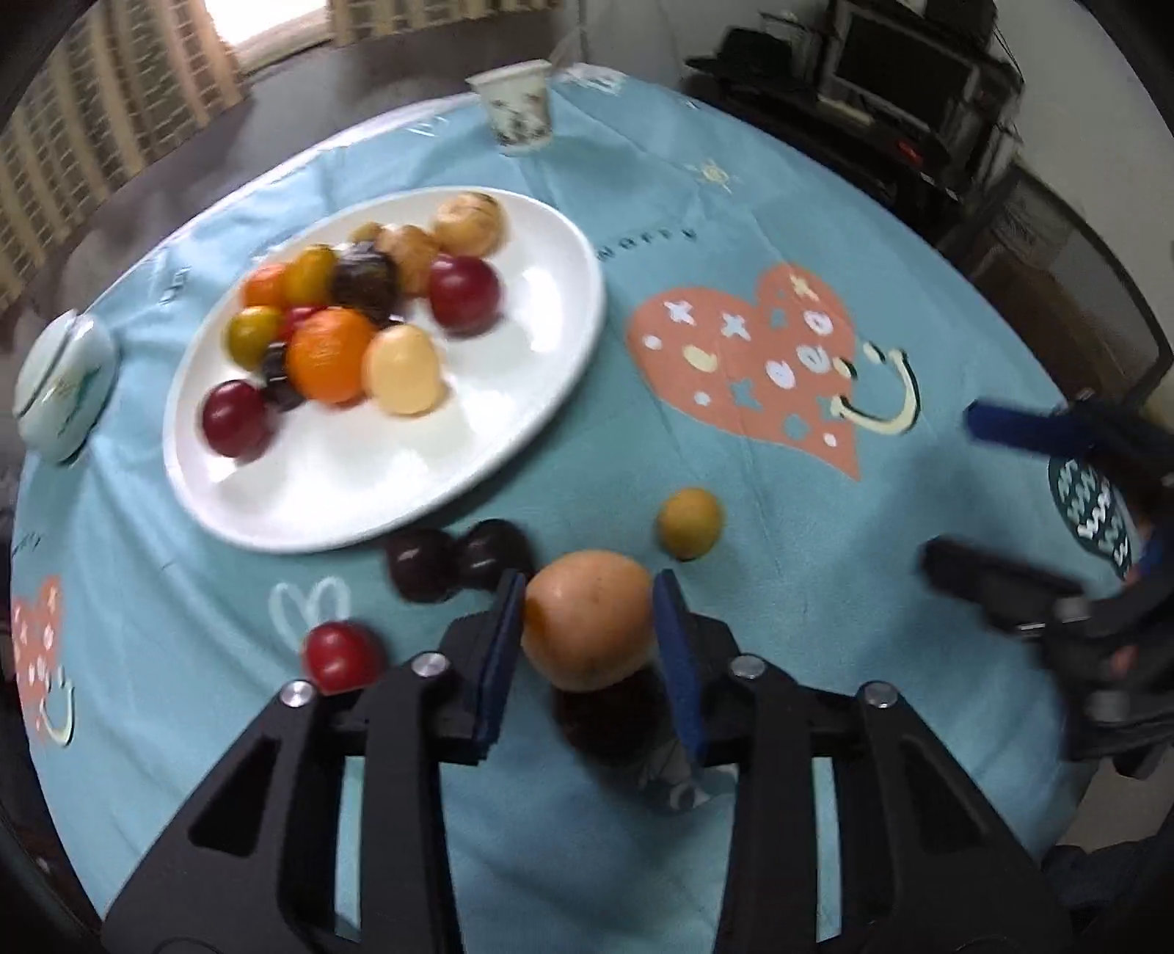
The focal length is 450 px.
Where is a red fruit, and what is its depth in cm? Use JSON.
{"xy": [462, 282], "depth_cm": 19.3}
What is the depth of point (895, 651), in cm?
15.2
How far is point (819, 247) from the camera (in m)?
0.26
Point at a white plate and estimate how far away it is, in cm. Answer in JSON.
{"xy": [340, 478], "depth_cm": 18.0}
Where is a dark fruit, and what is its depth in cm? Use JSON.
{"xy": [495, 548], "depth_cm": 15.2}
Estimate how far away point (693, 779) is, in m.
0.13
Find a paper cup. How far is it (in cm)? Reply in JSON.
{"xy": [515, 94], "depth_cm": 27.9}
